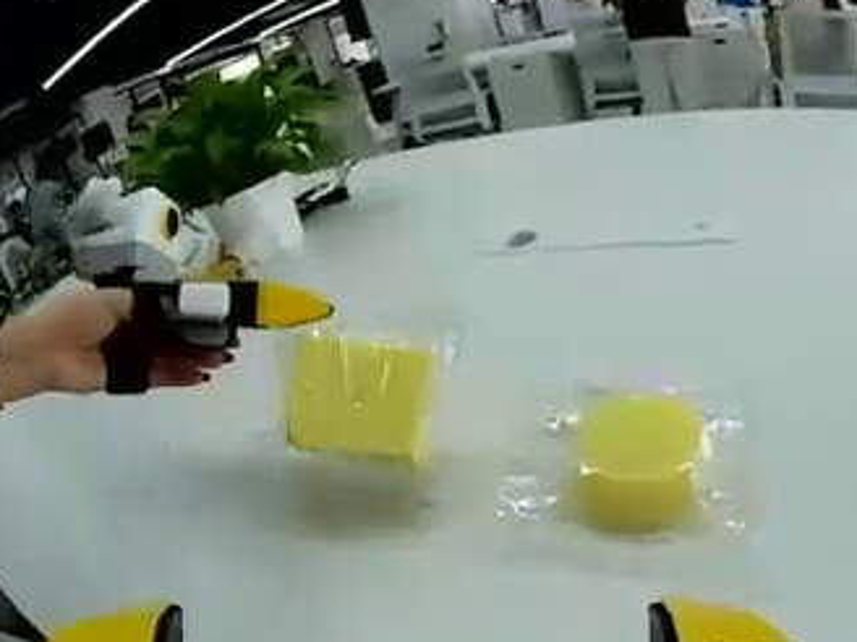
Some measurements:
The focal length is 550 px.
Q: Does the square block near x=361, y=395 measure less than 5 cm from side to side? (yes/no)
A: no
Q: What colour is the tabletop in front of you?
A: White.
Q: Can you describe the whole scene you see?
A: I see a pale table with two yellow blocks in clear plastic wrapping, and a hand on the left wearing or holding a device with a yellow tip. A leafy green plant in a white pot stands further back on the left. Behind the table is an office-like room with desks, chairs and a person standing.
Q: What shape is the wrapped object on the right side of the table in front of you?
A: Round, like a short cylinder.
